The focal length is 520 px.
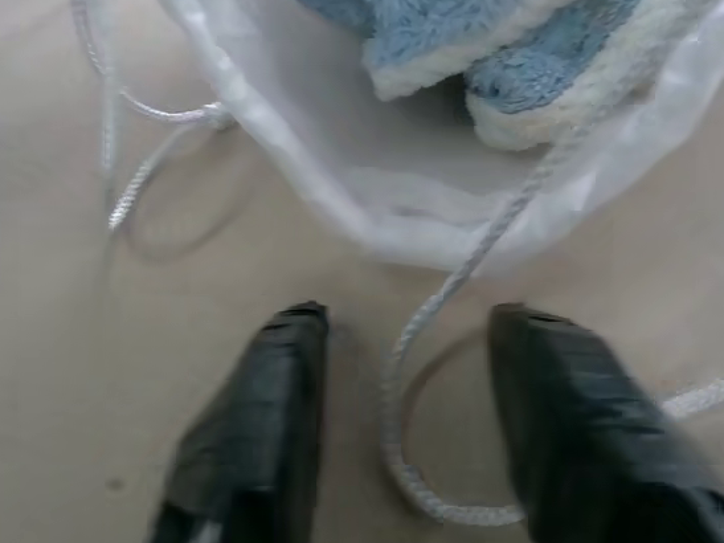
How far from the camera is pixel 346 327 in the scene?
0.105 m

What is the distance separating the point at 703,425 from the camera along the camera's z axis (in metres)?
0.089

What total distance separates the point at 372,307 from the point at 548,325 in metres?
0.037

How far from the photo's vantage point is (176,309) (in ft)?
0.382

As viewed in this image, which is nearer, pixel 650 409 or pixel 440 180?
pixel 650 409

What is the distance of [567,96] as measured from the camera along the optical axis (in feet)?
0.326

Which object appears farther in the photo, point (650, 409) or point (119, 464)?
point (119, 464)

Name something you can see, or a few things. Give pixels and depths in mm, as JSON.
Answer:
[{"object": "towel", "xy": [466, 8], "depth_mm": 100}]

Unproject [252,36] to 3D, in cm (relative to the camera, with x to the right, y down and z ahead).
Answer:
(-2.5, -5.3, 11.7)

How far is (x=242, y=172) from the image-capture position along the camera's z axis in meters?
0.138

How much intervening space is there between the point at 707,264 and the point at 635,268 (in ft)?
0.048

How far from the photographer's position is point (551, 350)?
2.89 inches

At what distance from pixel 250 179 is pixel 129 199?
1.32 inches

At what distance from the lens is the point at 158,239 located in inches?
5.10

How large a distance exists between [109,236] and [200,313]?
0.038 metres

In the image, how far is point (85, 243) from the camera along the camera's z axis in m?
0.132

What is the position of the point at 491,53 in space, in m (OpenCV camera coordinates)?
(0.026, -0.043, 0.104)

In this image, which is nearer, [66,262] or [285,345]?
[285,345]
